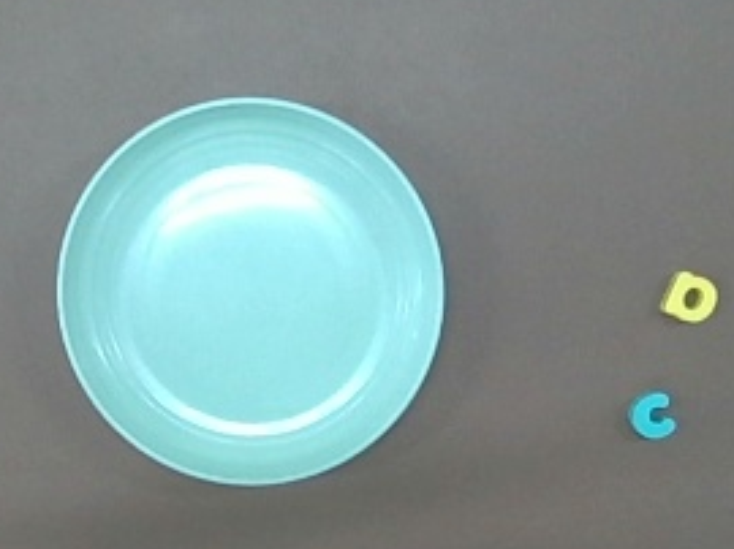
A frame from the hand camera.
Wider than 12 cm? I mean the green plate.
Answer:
yes
